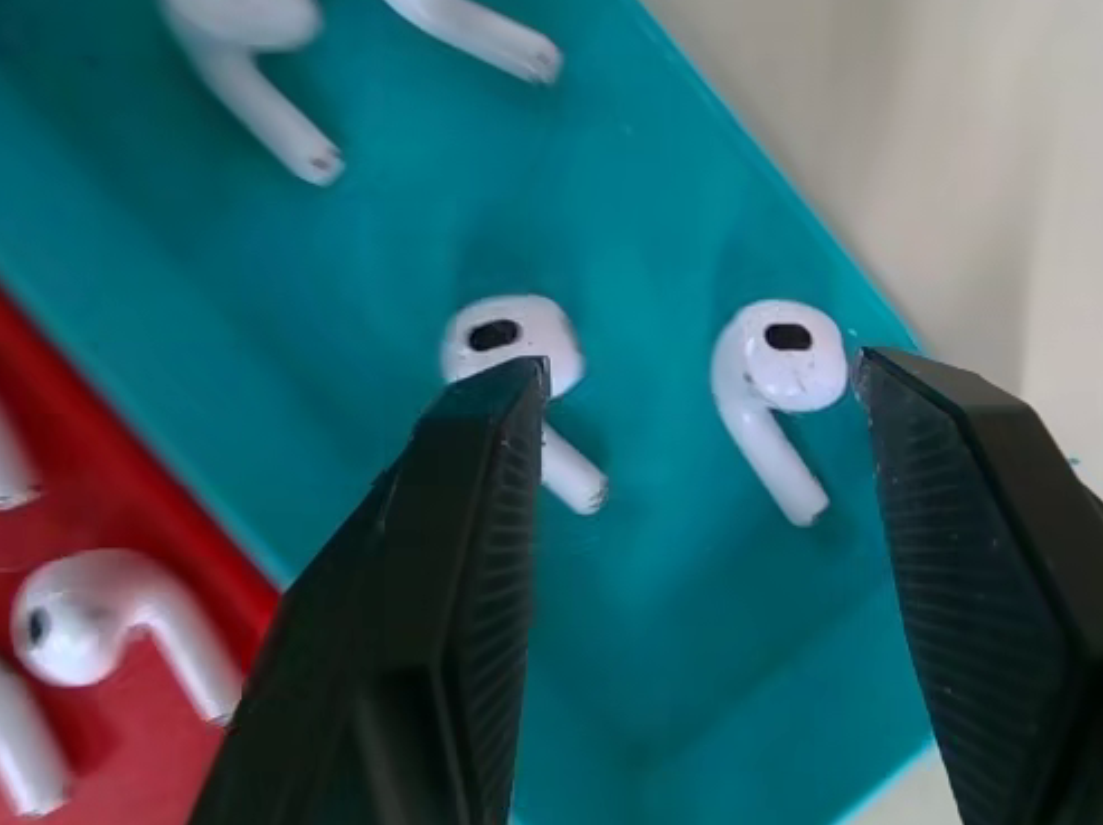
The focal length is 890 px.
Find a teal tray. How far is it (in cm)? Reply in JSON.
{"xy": [723, 691], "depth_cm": 13.3}
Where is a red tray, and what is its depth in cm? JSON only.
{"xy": [137, 743], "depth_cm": 12.8}
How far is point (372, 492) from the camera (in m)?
0.070
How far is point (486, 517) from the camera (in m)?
0.068
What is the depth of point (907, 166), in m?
0.133
